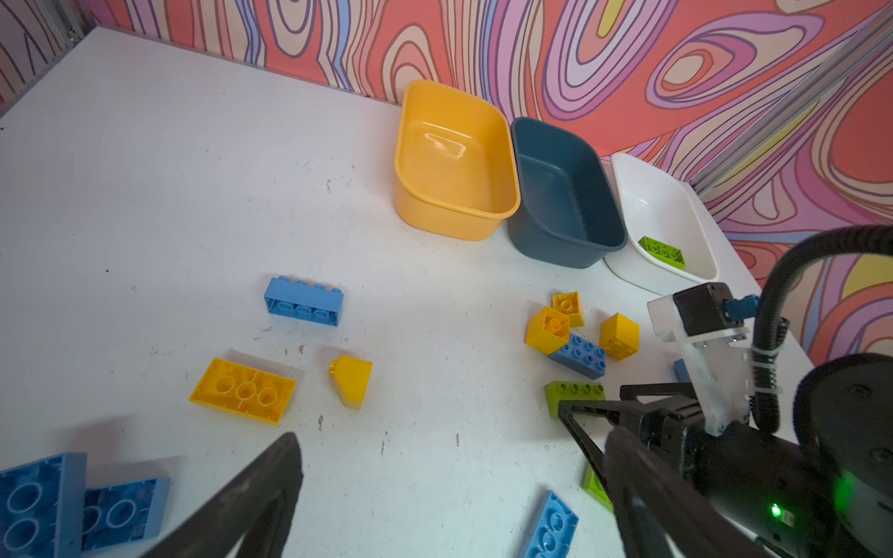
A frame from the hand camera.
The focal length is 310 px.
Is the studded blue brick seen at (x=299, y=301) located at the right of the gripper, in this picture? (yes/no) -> No
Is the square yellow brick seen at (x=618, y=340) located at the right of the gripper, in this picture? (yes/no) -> Yes
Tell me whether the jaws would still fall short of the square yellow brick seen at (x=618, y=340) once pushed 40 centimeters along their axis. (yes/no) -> No
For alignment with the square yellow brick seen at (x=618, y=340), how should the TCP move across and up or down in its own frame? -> Go 20.9 centimeters to the right and 14.9 centimeters down.
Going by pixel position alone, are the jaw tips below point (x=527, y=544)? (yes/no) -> No.
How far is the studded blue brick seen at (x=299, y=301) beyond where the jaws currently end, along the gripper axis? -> Roughly 18.0 centimeters ahead of the tips.
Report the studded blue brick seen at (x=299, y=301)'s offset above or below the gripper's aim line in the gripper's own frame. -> For the arm to point straight at the studded blue brick seen at (x=299, y=301), its up/down shift in the tool frame is 5.7 centimeters down.
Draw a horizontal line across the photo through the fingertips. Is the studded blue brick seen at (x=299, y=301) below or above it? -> In the photo, the studded blue brick seen at (x=299, y=301) is above the fingertips.
